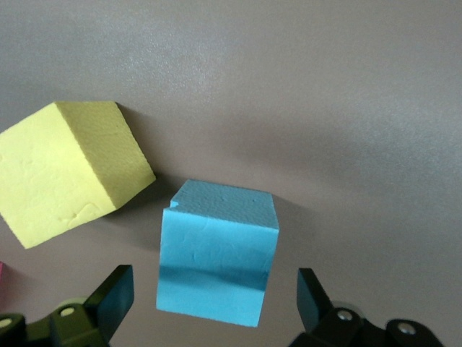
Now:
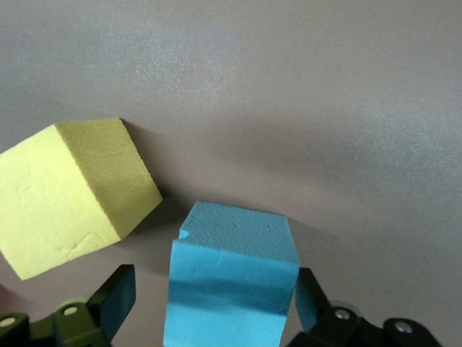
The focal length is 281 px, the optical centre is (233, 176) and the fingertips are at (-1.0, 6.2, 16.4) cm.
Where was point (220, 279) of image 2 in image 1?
[207, 244]
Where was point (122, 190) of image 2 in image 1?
[117, 166]
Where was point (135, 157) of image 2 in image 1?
[129, 138]
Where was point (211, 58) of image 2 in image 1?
[199, 45]
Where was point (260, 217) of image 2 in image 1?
[247, 193]
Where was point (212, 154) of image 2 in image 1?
[202, 136]
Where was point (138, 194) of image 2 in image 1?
[132, 171]
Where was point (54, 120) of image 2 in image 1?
[54, 100]
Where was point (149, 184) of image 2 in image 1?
[142, 163]
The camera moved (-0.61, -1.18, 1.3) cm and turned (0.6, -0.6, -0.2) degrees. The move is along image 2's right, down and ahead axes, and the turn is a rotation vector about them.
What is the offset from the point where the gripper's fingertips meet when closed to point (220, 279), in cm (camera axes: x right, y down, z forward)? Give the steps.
In image 1: (207, 244)
Lens distortion: small
Corrected for the turn = (207, 244) rotated by (-0.6, 0.6, 0.2) degrees = (210, 247)
Shift in y = 247 - 279 = -32 px
Pixels from centre = 247 - 176 = 71 px
Depth = (focal length · move down - pixels from centre · move ahead) / shift = (281 · (-1.18) - 71 · 1.3) / (-32) = (-331.58 - 92.3) / (-32) = -423.88 / (-32) = 13.2 cm
Right of the camera = (x - centre x) · depth / focal length = (220 - 233) · 13.2 / 281 = -0.6 cm
Down from the camera = (y - centre y) · depth / focal length = (279 - 176) · 13.2 / 281 = 4.8 cm
Offset = (right, down, depth) - fingertips = (-0.6, 4.8, 13.2) - (-1.0, 6.2, 16.4) = (0.4, -1.4, -3.2) cm
If I closed now, would that point be between the fingertips? maybe
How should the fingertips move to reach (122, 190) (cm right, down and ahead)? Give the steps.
In image 1: (117, 166)
Lens distortion: small
Corrected for the turn = (117, 166) rotated by (-0.6, 0.6, 0.2) degrees = (120, 169)
Shift in y = 169 - 190 = -21 px
Pixels from centre = 169 - 176 = -7 px
Depth = (focal length · move down - pixels from centre · move ahead) / shift = (281 · (-1.18) - (-7) · 1.3) / (-21) = (-331.58 - (-9.1)) / (-21) = -322.48 / (-21) = 15.4 cm
Right of the camera = (x - centre x) · depth / focal length = (122 - 233) · 15.4 / 281 = -6.1 cm
Down from the camera = (y - centre y) · depth / focal length = (190 - 176) · 15.4 / 281 = 0.8 cm
Offset = (right, down, depth) - fingertips = (-6.1, 0.8, 15.4) - (-1.0, 6.2, 16.4) = (-5.1, -5.4, -1.0) cm
If I closed now, would that point be between the fingertips? no
